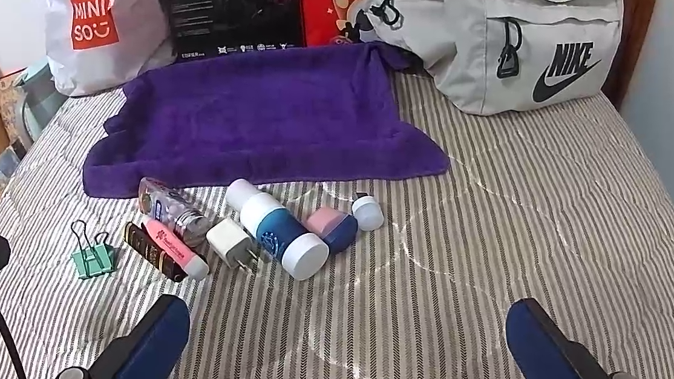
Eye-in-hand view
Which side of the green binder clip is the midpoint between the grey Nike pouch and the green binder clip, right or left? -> right
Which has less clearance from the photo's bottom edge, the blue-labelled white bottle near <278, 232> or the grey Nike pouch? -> the blue-labelled white bottle
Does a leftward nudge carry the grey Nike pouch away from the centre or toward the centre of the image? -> toward the centre
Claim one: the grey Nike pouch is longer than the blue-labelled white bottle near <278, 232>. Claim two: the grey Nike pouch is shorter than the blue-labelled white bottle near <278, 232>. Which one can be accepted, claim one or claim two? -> claim one
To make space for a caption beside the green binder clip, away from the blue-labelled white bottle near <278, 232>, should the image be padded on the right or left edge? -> left
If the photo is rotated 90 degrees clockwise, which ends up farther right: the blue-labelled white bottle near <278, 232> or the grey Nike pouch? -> the grey Nike pouch
